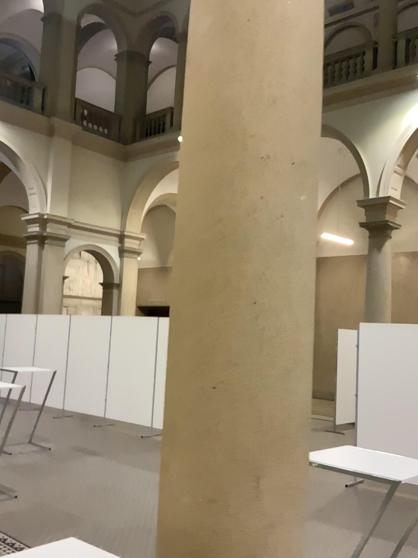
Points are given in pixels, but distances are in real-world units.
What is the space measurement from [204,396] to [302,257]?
579 mm

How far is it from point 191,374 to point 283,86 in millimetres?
1026

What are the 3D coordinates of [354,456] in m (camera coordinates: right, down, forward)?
(0.73, 0.89, 2.90)

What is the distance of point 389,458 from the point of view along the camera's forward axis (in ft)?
9.49

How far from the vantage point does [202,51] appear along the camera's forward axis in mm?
2086

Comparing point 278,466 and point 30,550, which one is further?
point 278,466

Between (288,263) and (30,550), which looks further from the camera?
(288,263)

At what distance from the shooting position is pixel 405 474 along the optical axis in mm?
2783

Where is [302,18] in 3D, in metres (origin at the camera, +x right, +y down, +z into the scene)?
(0.33, -0.92, 2.06)

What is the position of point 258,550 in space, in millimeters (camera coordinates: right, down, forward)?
(159, 863, 1831)

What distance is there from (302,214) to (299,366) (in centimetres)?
53

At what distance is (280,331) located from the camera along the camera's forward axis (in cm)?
192

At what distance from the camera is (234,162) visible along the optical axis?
195cm

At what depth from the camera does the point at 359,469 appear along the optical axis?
2.77m

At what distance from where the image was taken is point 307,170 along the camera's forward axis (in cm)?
205

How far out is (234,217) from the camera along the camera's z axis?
76.0 inches

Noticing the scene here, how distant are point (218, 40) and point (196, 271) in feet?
2.67

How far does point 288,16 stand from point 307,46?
0.40 feet

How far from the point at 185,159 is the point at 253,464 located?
3.50 feet

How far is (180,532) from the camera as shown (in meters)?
1.88
